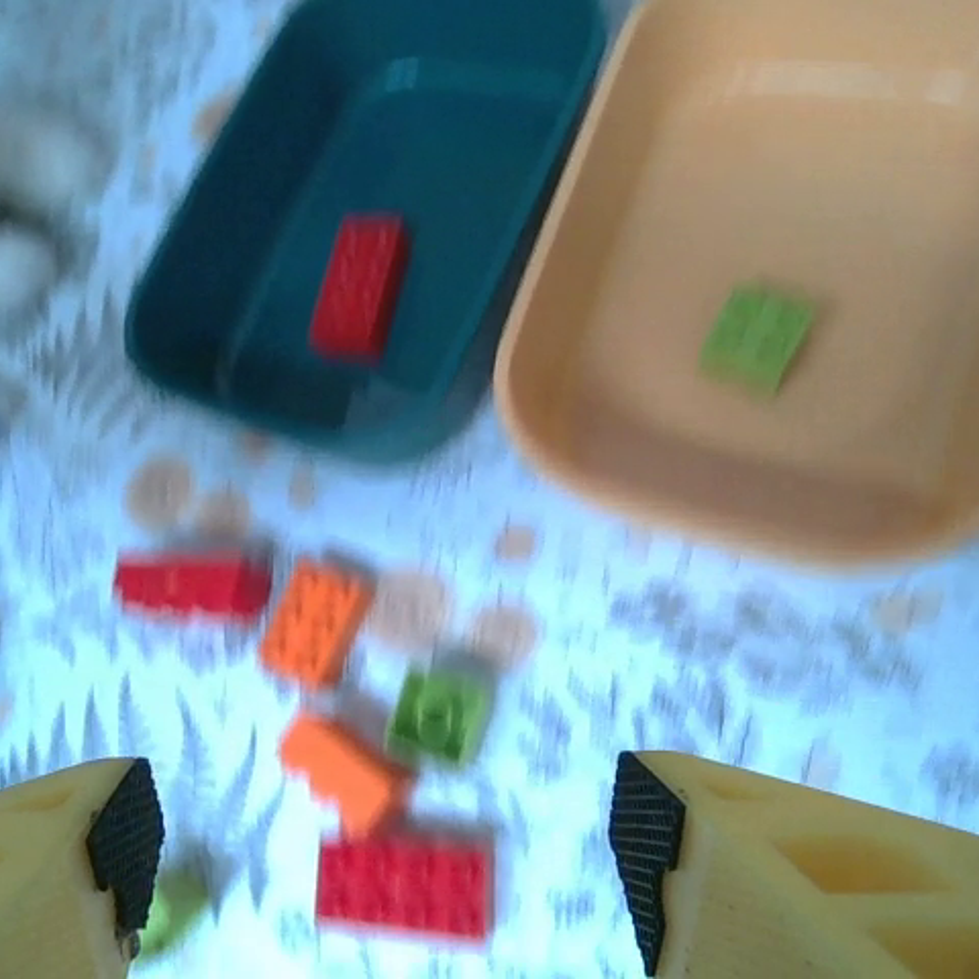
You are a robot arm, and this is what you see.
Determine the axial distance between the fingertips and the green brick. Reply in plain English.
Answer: 23.0 cm ahead.
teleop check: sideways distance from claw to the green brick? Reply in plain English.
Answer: Roughly 14.7 cm right.
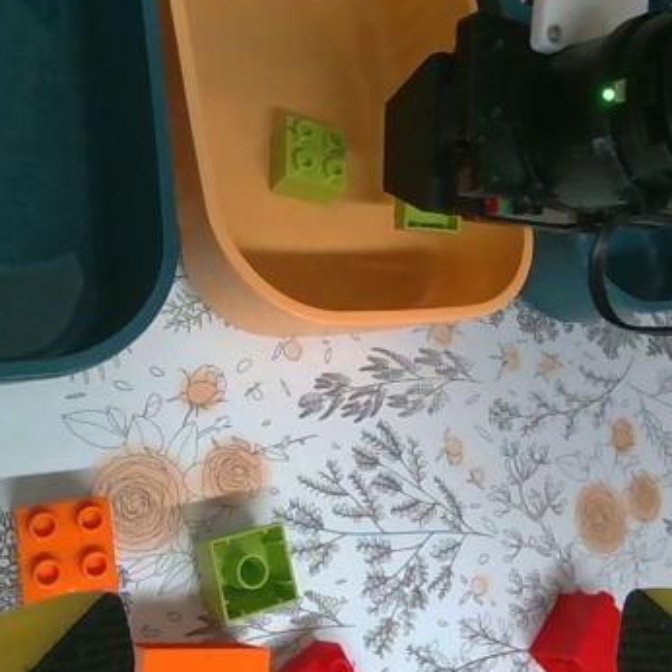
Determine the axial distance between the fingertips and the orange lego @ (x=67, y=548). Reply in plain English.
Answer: 13.8 cm ahead.
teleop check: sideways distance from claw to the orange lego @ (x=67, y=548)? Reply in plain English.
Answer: Roughly 10.5 cm left.
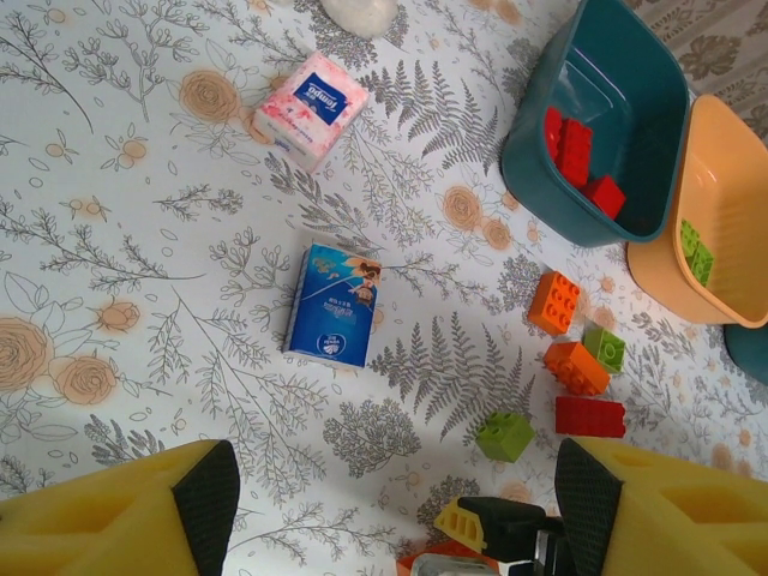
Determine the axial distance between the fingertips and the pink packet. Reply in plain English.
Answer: 28.0 cm ahead.
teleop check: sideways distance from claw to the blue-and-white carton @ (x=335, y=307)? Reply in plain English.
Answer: Roughly 3.7 cm left.
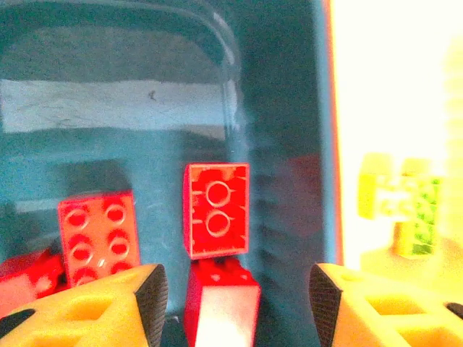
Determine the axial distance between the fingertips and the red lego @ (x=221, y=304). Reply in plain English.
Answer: 2.9 cm ahead.
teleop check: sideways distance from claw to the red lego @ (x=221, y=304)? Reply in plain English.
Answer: Roughly 0.8 cm left.
